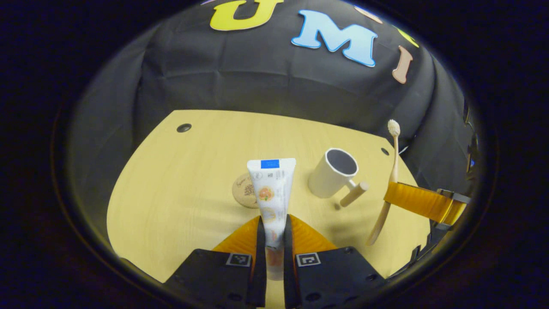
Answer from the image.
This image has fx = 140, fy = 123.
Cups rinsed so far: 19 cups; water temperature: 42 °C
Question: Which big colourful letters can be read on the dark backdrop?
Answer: U, M and I

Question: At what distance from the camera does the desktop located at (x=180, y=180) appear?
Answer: It's about 0.28 metres away.

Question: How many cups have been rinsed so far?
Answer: 19 cups

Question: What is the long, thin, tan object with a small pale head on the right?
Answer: A toothbrush

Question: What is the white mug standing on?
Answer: The mug is standing on a light wood table.

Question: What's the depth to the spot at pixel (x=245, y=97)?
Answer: Estimated at 0.61 metres.

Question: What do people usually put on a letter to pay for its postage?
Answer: A stamp

